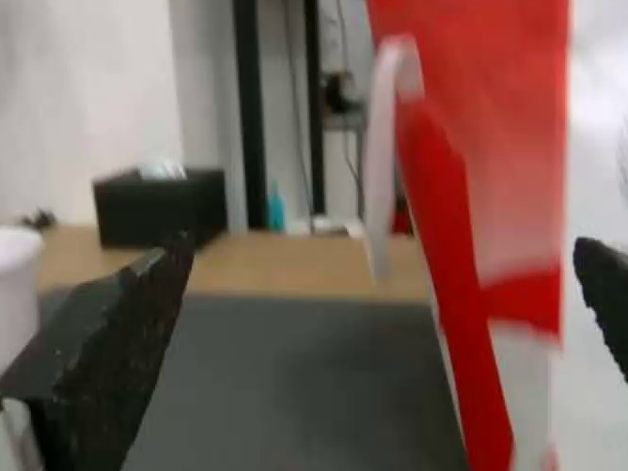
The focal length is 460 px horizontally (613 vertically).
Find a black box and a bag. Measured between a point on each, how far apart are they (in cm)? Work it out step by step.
Black box: pixel (141, 211), depth ≈ 80.7 cm
Bag: pixel (587, 65), depth ≈ 21.2 cm
Offset across the image ≈ 47.4 cm
Depth offset = 80.7 − 21.2 = 59.5 cm
Total distance = √(offset across the image² + depth offset²) = √(47.4² + 59.5²) = 76.1 cm
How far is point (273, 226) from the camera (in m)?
1.162
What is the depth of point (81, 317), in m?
0.086
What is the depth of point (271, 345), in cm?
52.4
